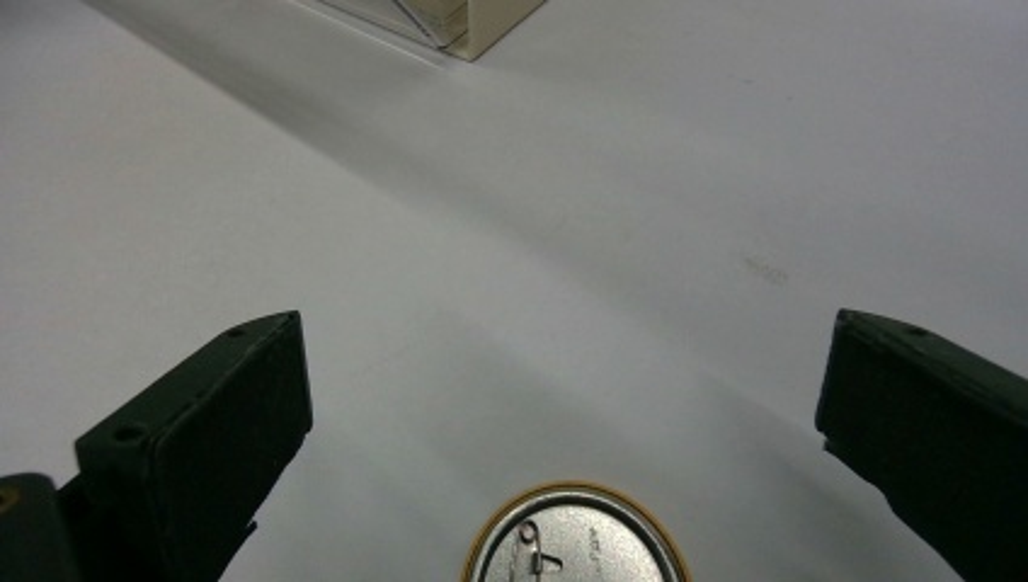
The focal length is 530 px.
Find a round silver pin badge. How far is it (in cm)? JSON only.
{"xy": [578, 541], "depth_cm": 10.4}
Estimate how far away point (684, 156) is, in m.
0.157
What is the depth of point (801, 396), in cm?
11.6
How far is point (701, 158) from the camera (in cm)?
15.6
